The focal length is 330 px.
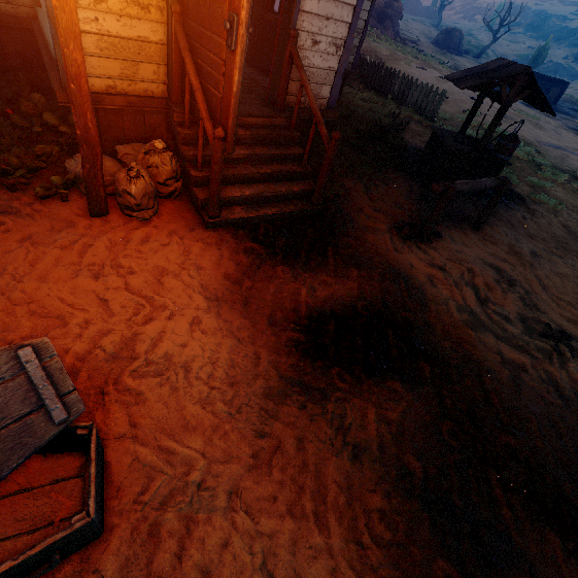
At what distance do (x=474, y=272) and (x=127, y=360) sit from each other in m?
4.54

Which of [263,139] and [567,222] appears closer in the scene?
[263,139]

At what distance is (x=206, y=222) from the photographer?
3.94m

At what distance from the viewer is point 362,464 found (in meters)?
2.45

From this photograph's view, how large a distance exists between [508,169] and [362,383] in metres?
8.80

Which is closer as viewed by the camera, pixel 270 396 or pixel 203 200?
pixel 270 396

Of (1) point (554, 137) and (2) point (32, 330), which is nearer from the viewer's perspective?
(2) point (32, 330)

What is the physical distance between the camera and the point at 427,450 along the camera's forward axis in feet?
8.67

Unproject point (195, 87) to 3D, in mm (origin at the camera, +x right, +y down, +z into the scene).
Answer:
(-1043, -2250, 3553)

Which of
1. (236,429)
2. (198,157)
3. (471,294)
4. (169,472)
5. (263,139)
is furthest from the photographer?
(263,139)

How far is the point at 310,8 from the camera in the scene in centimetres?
444

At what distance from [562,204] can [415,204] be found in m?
4.58

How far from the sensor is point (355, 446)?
253 centimetres

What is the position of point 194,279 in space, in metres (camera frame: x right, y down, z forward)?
(-0.96, -0.10, 3.33)

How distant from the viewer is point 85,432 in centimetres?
186

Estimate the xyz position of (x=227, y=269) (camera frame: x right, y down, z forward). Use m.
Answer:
(-0.68, -0.22, 3.60)

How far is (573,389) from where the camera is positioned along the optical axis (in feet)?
11.5

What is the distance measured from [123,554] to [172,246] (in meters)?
2.66

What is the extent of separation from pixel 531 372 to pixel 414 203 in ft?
11.5

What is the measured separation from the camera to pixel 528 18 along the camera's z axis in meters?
59.4

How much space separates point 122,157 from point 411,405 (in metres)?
4.48

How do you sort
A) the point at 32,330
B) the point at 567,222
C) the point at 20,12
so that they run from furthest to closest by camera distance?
1. the point at 567,222
2. the point at 20,12
3. the point at 32,330

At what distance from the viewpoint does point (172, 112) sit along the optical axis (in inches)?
167
